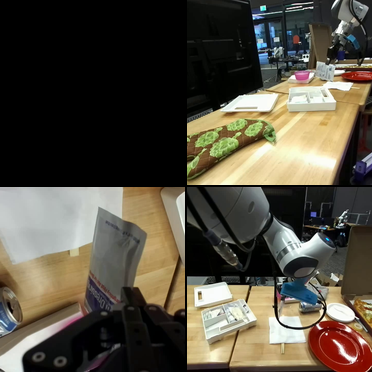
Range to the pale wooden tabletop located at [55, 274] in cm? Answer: 30 centimeters
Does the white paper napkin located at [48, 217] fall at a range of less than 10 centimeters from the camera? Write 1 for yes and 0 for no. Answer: 0
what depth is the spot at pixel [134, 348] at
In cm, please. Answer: 8 centimeters
